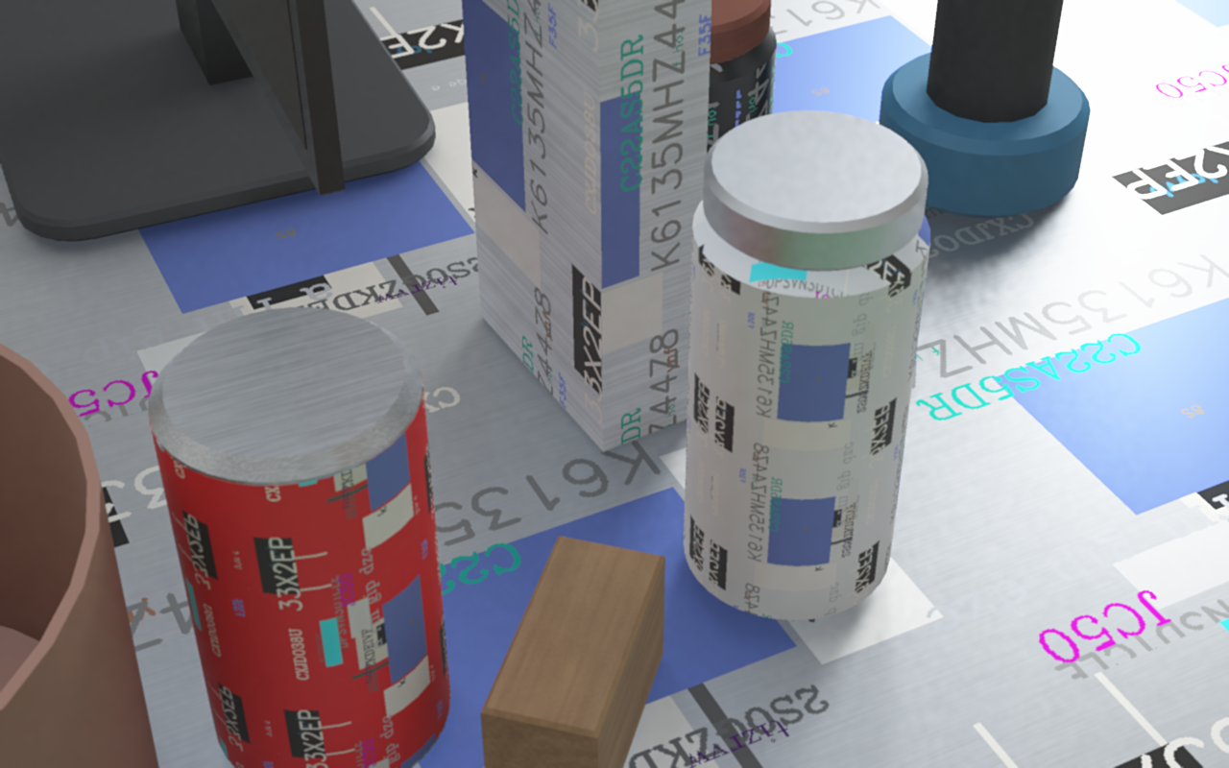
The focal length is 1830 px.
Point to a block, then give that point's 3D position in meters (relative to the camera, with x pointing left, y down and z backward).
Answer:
[579,661], at (0.009, 0.073, -0.478)

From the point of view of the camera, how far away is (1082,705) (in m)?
0.52

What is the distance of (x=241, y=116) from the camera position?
2.478ft

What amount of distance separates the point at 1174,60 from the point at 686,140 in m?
0.35

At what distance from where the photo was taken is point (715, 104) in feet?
2.12

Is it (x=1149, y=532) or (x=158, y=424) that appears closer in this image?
(x=158, y=424)

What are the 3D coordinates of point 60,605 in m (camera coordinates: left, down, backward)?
(0.119, 0.047, -0.393)

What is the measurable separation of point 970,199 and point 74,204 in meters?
0.34

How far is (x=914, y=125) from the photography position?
2.307 feet

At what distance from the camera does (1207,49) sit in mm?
817

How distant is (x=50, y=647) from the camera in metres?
0.38

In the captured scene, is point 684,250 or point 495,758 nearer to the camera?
point 495,758

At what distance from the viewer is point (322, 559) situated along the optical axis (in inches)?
17.18

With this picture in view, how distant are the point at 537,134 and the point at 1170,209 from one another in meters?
0.28

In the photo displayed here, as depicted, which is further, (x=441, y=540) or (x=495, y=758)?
(x=441, y=540)

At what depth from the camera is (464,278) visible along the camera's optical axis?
683 millimetres

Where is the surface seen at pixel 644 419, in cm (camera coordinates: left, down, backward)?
(-1.0, 1.2, -60.7)

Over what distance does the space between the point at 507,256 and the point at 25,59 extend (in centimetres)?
29.4
